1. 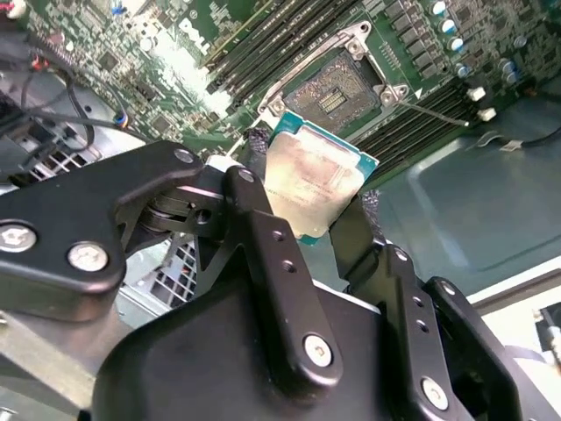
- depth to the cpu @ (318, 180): 15 centimetres
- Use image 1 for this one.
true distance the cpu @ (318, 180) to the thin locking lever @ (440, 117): 18 centimetres
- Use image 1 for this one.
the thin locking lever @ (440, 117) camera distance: 28 centimetres
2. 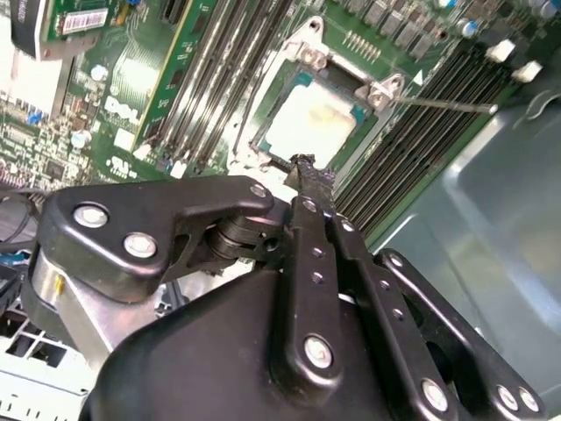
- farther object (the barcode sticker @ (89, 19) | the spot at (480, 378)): the barcode sticker @ (89, 19)
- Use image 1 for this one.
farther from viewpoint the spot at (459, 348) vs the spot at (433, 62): the spot at (433, 62)
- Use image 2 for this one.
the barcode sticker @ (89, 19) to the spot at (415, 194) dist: 21 centimetres
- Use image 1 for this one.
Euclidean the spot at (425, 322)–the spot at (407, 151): 23 centimetres
